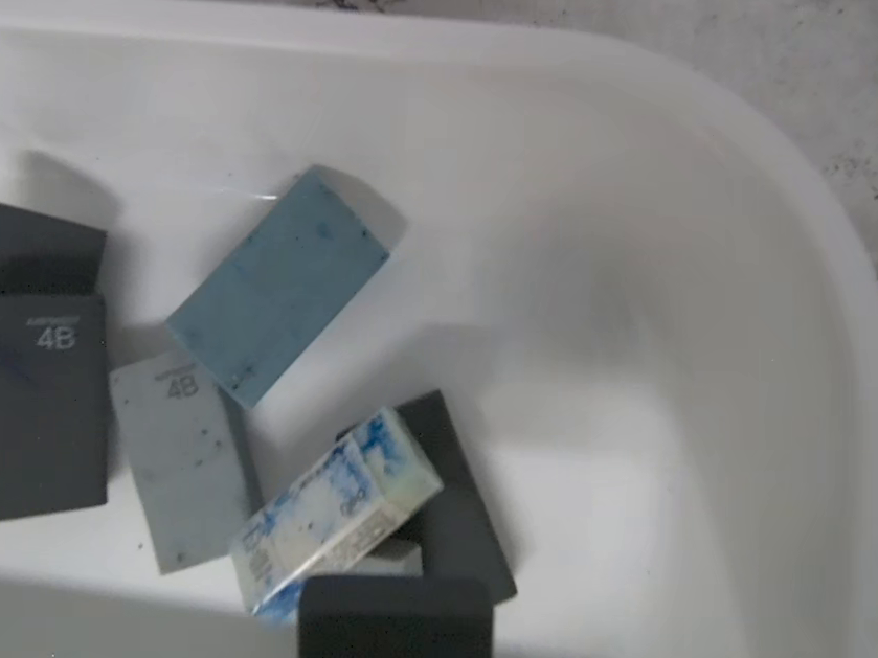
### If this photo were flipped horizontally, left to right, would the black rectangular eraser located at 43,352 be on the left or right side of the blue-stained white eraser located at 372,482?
Right

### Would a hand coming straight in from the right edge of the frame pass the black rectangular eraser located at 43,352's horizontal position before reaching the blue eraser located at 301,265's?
No

